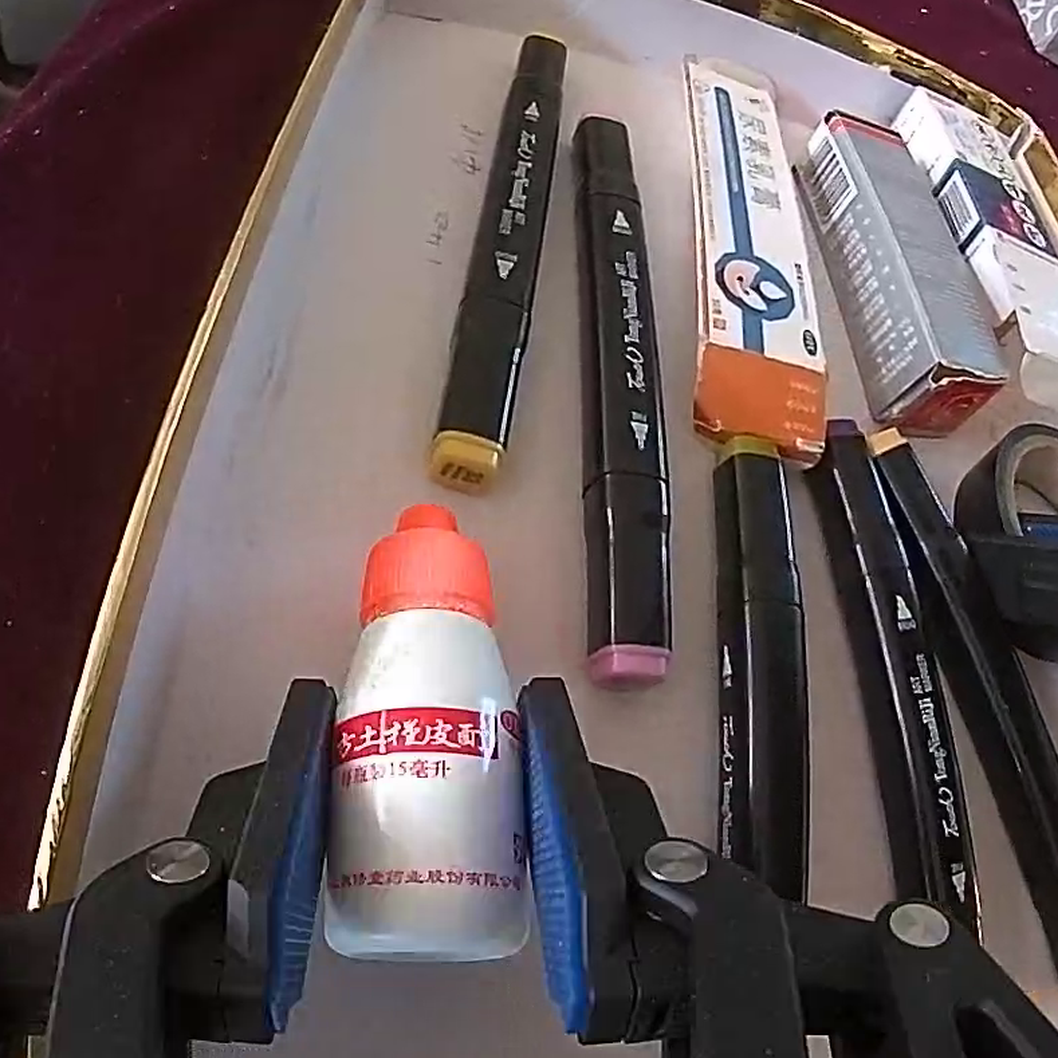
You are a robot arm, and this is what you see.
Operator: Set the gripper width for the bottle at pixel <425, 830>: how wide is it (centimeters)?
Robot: 2.4 centimeters
